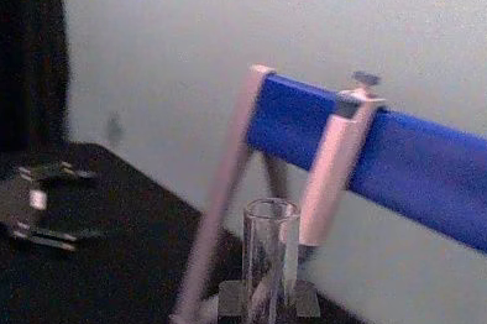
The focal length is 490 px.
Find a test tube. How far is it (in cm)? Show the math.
Location: (270, 245)
Edges: (243, 295), (295, 296)
Apparent size = √((295 - 243)² + (296 - 295)²) = 52 px
Physical size ≈ 1.5 cm
Distance from the camera = focal length × physical size / apparent size = 490 × 1.5 / 52 = 14.1 cm
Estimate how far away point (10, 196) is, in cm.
44.9
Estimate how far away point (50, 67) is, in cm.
98.6
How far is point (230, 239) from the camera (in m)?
0.683
